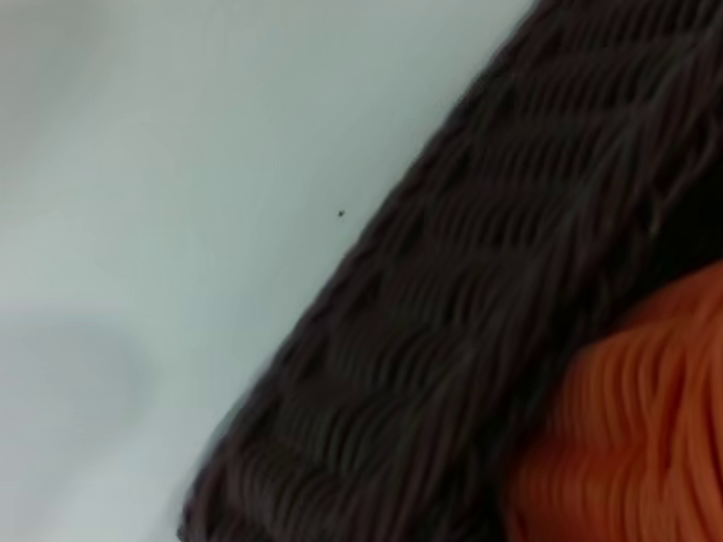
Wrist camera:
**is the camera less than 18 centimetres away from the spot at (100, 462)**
nope

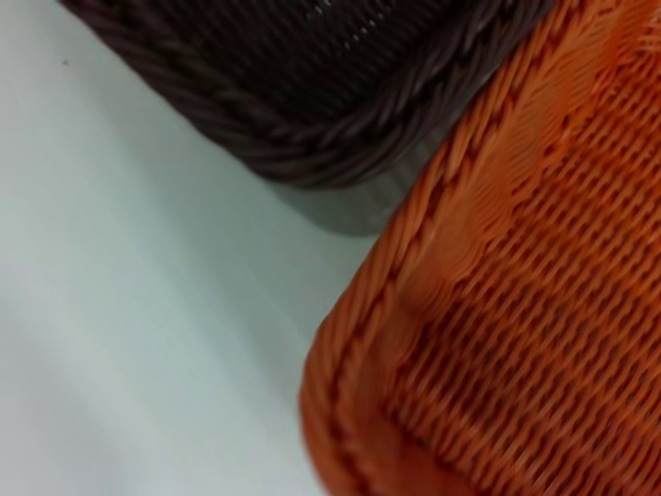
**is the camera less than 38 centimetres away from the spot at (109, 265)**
yep

